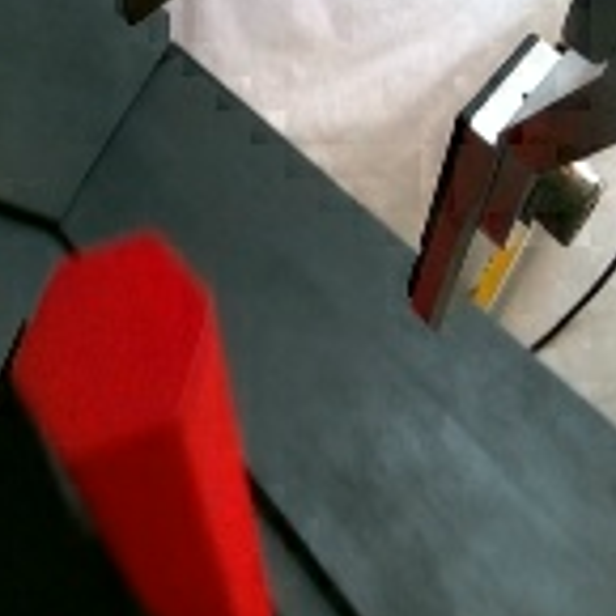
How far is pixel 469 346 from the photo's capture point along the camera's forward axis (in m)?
0.478

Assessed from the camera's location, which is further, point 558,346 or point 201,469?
point 558,346

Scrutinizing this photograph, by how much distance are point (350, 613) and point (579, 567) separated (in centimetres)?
13.4

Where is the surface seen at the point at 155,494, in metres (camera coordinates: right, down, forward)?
(-0.031, 0.029, 0.136)

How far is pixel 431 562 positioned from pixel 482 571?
28 millimetres

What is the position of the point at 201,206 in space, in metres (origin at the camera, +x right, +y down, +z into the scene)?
(-0.086, -0.062, 0.530)

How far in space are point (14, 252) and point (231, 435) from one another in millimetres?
337

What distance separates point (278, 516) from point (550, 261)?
1.040ft

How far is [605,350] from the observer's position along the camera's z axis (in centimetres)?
55.9

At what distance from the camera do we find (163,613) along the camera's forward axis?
0.173 m

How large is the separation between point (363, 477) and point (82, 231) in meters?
0.261

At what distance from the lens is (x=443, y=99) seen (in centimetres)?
62.2

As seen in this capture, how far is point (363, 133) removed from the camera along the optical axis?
25.41 inches

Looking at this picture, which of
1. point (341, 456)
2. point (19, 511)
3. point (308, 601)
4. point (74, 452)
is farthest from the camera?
point (341, 456)

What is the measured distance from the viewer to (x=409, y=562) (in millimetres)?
392

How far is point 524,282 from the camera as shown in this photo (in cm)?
59.2

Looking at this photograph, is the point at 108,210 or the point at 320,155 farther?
the point at 320,155

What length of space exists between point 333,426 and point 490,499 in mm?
99

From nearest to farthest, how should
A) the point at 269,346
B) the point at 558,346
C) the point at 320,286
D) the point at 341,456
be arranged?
1. the point at 341,456
2. the point at 269,346
3. the point at 320,286
4. the point at 558,346

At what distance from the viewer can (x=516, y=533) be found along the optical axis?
0.407 m

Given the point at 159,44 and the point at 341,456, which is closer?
the point at 341,456

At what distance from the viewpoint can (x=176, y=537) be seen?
0.491 ft

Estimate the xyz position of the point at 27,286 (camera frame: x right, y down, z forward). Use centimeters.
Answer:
(-18.1, -1.0, 41.5)
